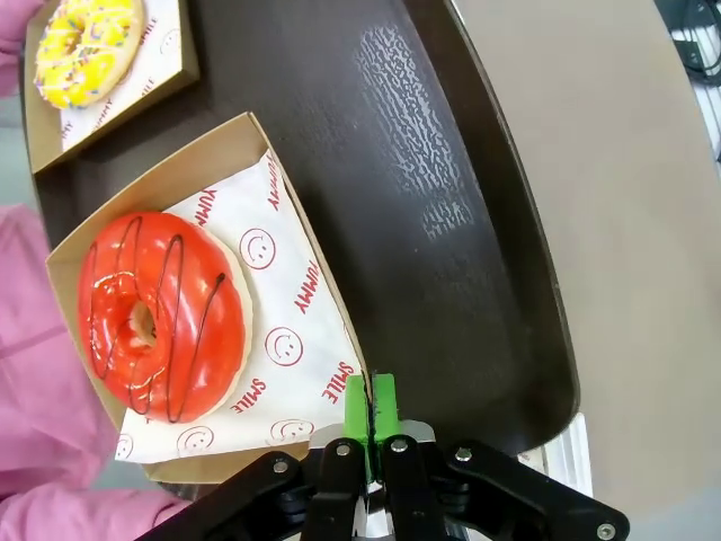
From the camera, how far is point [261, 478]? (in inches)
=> about 3.5 inches
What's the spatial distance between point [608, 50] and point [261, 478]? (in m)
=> about 0.473 metres
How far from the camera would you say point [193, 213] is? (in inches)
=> about 6.9 inches
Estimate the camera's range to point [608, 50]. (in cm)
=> about 32.7 centimetres
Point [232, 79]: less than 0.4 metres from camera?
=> yes
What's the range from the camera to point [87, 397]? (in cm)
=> about 38.4 centimetres
